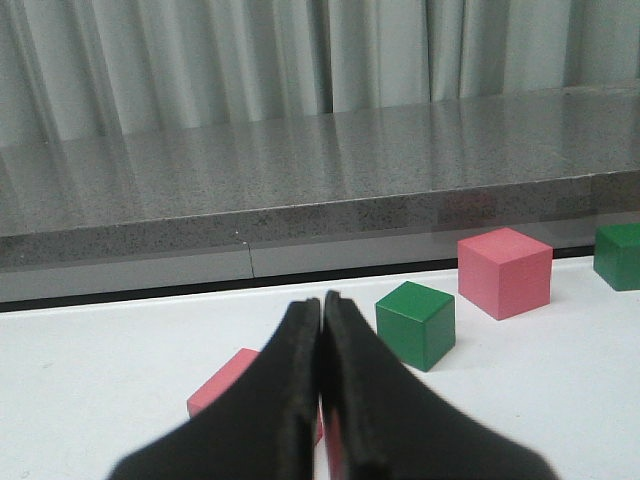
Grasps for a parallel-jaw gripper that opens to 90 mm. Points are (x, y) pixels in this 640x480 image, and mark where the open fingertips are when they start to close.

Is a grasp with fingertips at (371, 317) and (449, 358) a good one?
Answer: Yes

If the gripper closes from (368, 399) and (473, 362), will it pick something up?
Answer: No

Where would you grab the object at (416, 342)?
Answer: [[370, 319], [472, 338]]

